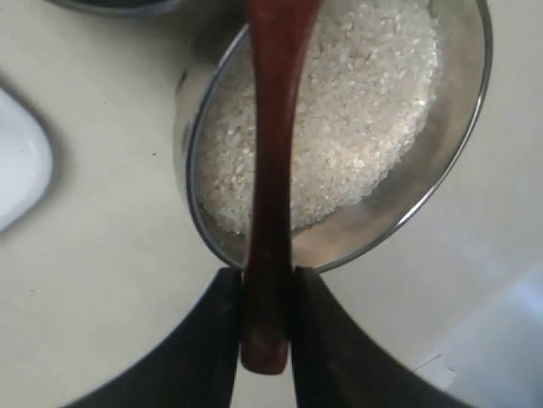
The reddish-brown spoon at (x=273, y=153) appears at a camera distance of 96 mm.
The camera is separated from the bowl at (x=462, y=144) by 197 mm.
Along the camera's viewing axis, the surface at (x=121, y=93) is 177 mm out.
